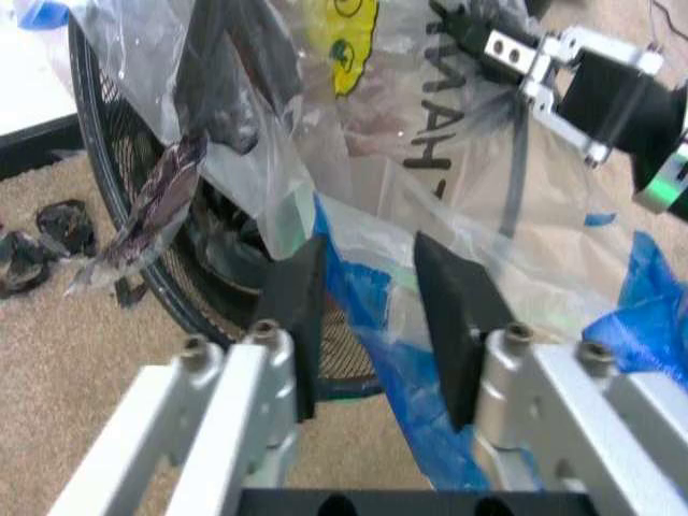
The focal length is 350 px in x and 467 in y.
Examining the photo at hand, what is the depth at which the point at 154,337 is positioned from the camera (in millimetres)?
443

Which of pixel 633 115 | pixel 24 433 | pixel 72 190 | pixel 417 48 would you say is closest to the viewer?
pixel 633 115

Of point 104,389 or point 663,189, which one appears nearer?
point 663,189

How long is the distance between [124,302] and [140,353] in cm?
5.5

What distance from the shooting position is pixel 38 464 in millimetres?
373

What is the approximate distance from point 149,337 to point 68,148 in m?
0.225

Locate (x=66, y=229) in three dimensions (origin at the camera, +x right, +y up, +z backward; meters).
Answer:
(-0.358, 0.031, -0.447)

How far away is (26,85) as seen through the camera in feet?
1.256

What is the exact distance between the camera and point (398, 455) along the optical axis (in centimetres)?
48.3

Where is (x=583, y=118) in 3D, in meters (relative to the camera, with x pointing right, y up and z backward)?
(0.124, 0.055, -0.179)

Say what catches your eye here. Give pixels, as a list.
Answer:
- black mesh trash bin (104,159)

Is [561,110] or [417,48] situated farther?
[417,48]

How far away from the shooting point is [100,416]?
0.402 meters

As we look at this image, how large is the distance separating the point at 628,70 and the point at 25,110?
55.7cm

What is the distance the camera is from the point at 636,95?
0.517 feet

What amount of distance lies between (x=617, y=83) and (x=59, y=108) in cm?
55.0

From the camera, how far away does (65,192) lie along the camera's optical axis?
1.509 ft

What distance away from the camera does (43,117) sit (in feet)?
1.370
